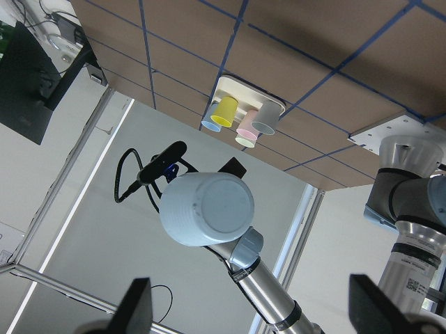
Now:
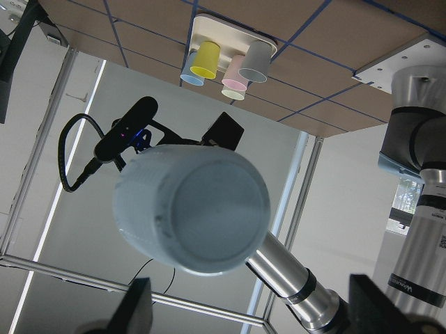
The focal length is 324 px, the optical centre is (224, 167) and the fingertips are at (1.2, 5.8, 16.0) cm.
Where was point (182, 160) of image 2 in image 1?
[208, 174]
